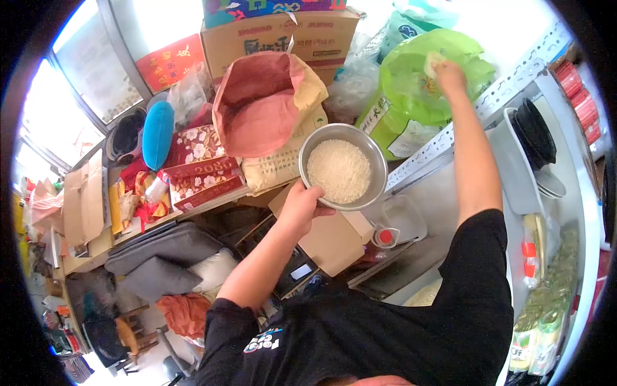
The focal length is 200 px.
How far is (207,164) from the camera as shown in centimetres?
53.0

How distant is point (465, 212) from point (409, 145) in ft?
1.260

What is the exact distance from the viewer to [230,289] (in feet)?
1.009

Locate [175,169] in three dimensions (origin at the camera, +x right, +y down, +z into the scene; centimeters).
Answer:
(-46.2, -9.5, 53.8)

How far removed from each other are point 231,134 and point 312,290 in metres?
0.752

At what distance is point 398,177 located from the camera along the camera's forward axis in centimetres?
67.2

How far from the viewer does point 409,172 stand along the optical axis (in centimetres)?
62.1

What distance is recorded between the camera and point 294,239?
360 millimetres

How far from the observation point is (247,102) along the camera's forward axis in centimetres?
50.8

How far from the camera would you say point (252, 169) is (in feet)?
1.955

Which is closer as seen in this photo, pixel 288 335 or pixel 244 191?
pixel 288 335

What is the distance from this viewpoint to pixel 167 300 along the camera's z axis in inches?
26.66

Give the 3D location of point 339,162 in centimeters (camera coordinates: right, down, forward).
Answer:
(5.8, -8.5, 46.1)

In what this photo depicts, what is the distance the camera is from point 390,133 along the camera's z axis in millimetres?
656

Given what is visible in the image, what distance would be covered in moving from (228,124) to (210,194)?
0.774 feet

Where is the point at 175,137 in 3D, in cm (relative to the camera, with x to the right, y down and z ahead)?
(-46.0, -20.0, 51.3)

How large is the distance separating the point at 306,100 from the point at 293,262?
748mm

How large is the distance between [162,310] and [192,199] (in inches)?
27.73

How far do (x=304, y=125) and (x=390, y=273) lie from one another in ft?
2.457
